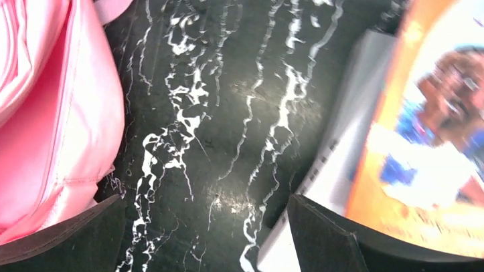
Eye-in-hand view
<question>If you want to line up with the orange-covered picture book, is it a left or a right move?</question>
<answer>right</answer>
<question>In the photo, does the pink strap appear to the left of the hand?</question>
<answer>yes</answer>
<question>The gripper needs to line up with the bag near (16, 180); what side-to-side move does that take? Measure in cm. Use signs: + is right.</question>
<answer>-21.8</answer>
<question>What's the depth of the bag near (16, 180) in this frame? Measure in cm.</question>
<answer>32.7</answer>
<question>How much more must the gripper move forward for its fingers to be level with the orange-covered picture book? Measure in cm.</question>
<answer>1.7</answer>
